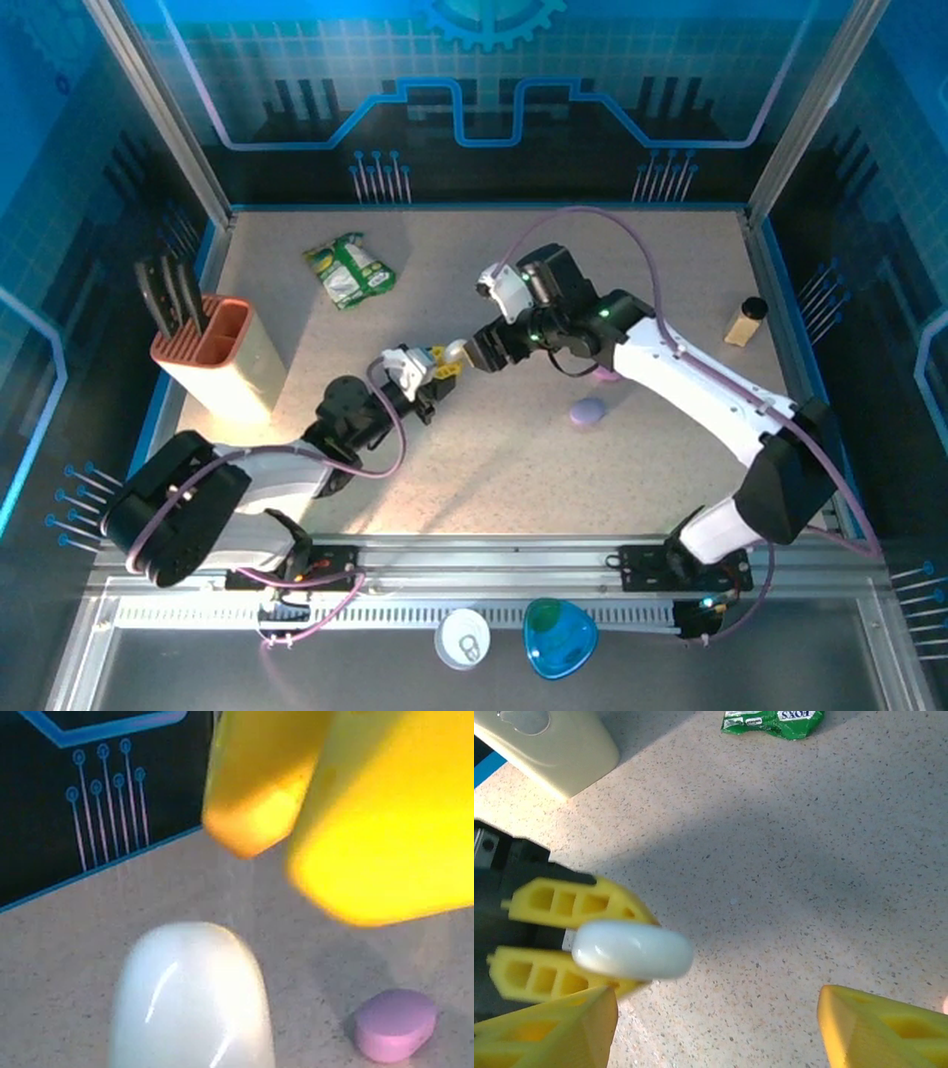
* **the pink case near [395, 1024] depth from viewpoint (millimeters):** 368
* **closer: the spot at pixel [430, 1027] or the spot at pixel [37, 834]:** spot at pixel [430, 1027]
* **the spot at pixel [228, 824] or the spot at pixel [344, 751] nearer camera:** spot at pixel [344, 751]
* **the spot at pixel [107, 881] camera range (millimeters):** 664
